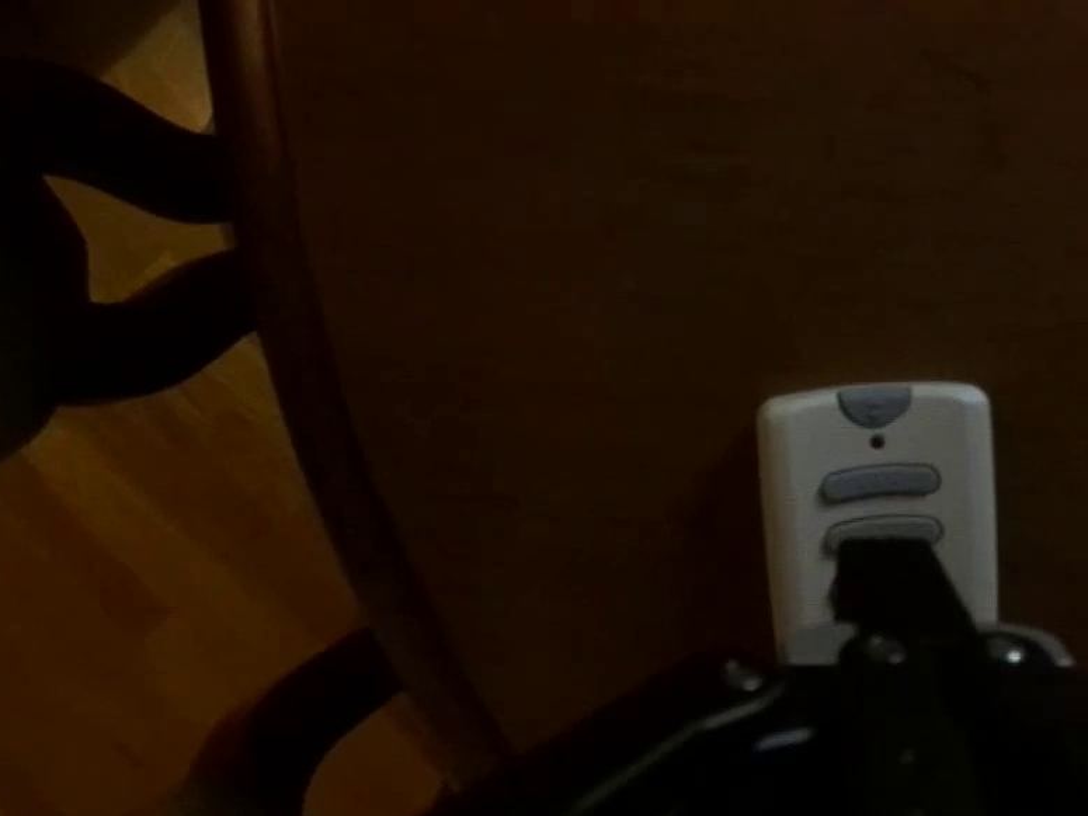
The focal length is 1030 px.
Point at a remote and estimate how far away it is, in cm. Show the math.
Location: (882, 509)
Opposite edges: (762, 529), (996, 512)
Span in pixels = √((996 − 762)² + (529 − 512)²) = 235 px
Actual span ≈ 5.1 cm
Depth = focal length × actual span ÷ span in pixels = 1030 × 5.1 ÷ 235 = 22.4 cm
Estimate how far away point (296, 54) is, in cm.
22.5
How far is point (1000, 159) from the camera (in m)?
0.227
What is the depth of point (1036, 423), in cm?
24.0
